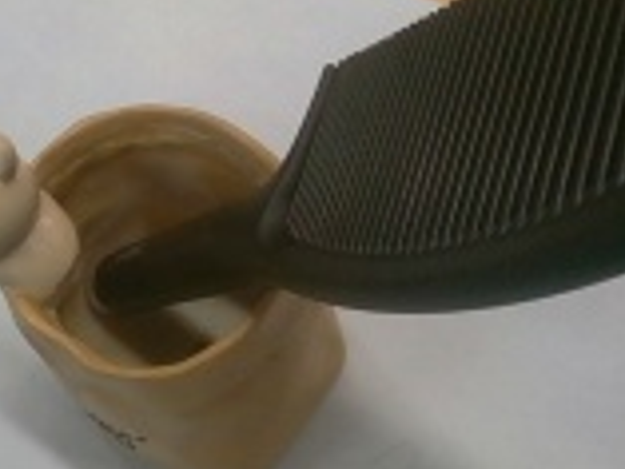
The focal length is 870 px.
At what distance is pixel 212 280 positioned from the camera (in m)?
0.18

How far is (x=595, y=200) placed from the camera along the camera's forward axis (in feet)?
0.30

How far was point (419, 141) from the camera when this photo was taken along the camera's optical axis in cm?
12.7

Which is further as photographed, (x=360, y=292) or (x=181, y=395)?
(x=181, y=395)

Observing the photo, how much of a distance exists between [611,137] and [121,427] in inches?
5.67

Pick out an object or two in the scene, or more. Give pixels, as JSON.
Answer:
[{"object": "wooden cup", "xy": [201, 355]}]

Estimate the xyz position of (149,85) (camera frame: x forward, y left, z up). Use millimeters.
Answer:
(326, 63, 57)

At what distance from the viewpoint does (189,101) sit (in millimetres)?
319

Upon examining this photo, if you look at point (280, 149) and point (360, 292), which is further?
point (280, 149)

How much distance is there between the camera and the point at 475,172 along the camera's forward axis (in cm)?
11.2

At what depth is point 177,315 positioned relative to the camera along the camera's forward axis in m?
0.24

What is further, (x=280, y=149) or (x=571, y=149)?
(x=280, y=149)

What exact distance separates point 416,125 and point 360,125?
0.060 ft

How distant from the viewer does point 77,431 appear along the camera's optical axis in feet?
0.82

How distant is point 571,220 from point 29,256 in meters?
0.13

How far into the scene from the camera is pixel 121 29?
0.35 m

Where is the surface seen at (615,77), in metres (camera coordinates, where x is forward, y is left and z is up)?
(0.098, -0.032, 0.017)

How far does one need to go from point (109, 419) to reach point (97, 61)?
0.598 ft
